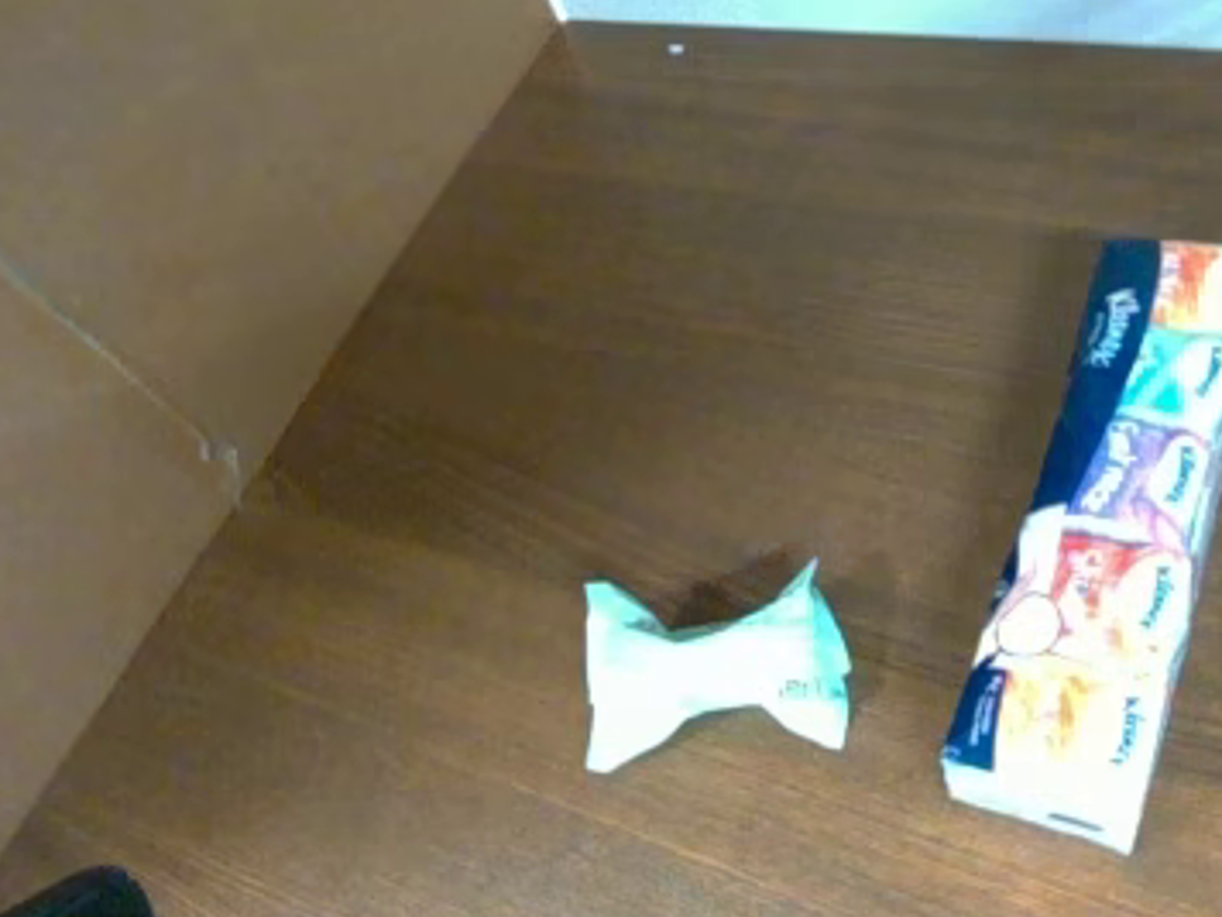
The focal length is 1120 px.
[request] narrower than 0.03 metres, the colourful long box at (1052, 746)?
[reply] No.
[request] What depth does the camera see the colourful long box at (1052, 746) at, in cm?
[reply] About 40.5 centimetres.
